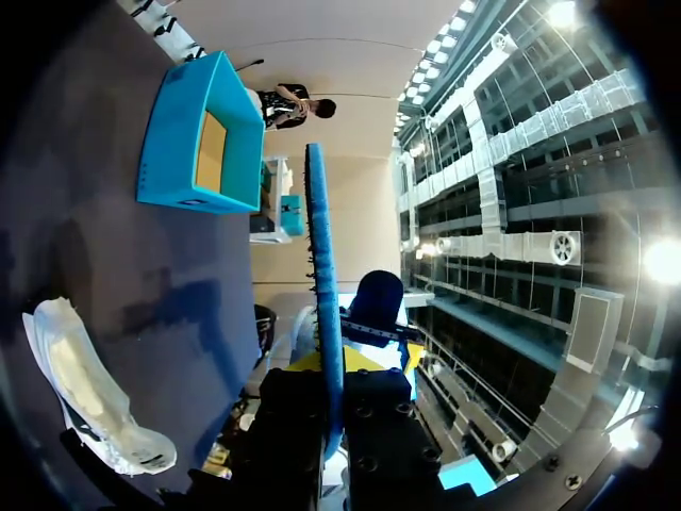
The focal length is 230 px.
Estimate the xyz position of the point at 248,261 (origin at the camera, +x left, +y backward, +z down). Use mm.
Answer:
(389, -923, 1)

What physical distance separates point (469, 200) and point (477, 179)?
608 millimetres

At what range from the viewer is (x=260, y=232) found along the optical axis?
6.237 ft

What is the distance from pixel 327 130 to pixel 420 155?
456.6cm

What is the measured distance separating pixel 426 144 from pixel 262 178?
5.291 metres

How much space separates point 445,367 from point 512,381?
2.245m

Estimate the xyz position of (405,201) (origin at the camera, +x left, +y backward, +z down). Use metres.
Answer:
(-2.030, -6.388, -1.779)

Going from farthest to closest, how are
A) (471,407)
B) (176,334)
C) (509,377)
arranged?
(471,407)
(509,377)
(176,334)

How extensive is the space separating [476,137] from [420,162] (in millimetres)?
2476

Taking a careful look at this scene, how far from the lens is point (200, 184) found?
49.5cm

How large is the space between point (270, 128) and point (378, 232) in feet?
5.194

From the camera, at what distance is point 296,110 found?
1.643m

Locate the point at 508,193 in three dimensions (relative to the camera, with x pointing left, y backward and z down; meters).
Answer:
(-3.196, -3.209, -1.277)

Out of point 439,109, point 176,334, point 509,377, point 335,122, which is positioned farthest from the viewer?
point 439,109

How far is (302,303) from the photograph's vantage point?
2.297 metres

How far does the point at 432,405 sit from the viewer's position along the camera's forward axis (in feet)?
15.894

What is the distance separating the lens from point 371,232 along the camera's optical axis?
2.454 meters

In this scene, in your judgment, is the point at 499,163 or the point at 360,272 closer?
the point at 360,272

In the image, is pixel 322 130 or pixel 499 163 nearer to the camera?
pixel 322 130

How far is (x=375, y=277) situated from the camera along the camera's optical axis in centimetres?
32.0

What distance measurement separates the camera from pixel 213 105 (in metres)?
0.435

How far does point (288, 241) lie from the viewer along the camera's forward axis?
2291 mm

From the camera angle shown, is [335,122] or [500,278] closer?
[335,122]
